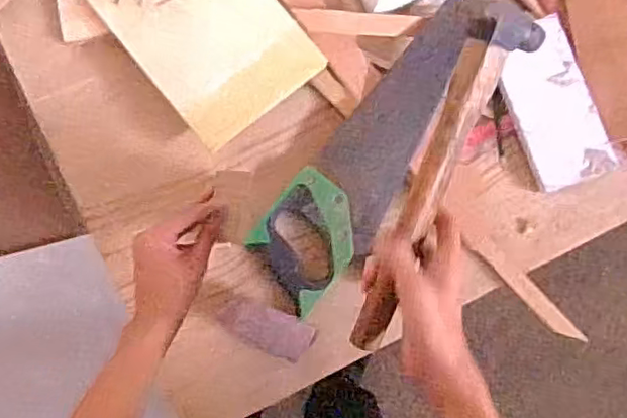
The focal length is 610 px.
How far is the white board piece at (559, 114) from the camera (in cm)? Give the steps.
Edge pixels: (535, 21), (602, 172)
Physical size ~ 20.2 cm
Size in the image = sqrt((602 - 535)**2 + (172 - 21)**2) = 165 px
Depth = focal length * physical size / size in the image = 610 * 20.2 / 165 = 74.7 cm
